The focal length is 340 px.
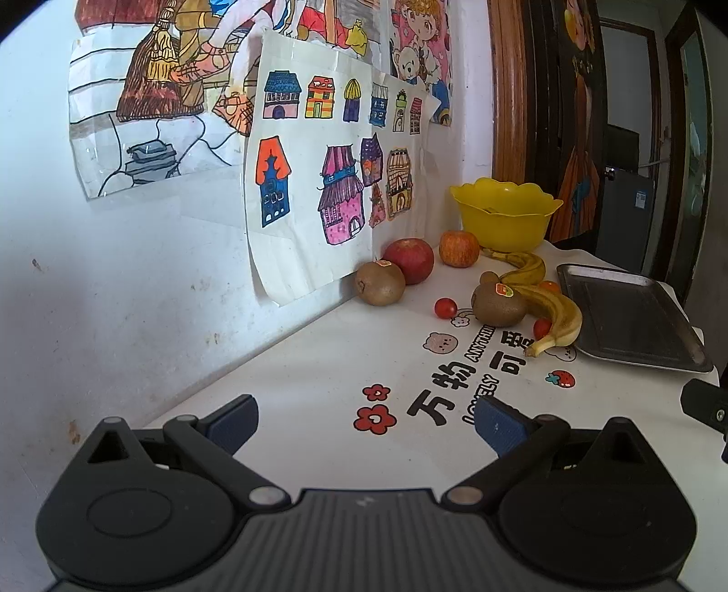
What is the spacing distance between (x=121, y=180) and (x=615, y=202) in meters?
2.119

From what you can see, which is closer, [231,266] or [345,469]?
[345,469]

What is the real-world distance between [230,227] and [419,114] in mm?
382

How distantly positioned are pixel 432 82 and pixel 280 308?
47.5 cm

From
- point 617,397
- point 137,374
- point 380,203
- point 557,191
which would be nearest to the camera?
point 137,374

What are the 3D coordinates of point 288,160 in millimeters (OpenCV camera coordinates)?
(-74, -147, 288)

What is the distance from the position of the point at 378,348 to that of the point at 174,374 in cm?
19.0

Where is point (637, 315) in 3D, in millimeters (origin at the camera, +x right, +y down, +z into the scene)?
(388, -2, 371)

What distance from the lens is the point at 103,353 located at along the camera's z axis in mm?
184

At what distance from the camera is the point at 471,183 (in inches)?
27.77

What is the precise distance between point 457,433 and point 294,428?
0.121 m

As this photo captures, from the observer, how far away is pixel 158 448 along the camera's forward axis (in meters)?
0.078

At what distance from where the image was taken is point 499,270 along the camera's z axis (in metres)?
0.517

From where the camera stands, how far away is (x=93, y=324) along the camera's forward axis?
0.568ft

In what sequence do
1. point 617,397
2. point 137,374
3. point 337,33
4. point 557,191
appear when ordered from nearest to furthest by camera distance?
point 137,374
point 617,397
point 337,33
point 557,191

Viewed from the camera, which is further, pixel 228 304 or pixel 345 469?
pixel 228 304

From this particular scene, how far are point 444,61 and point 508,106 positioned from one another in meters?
0.177

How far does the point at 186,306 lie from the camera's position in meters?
0.241

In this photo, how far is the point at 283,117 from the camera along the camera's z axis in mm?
264

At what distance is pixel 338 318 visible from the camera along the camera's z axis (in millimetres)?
379

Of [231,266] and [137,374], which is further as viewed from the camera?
[231,266]

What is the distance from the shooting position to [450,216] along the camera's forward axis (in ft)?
2.218

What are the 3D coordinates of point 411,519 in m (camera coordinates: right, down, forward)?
(0.008, 0.036, 0.053)
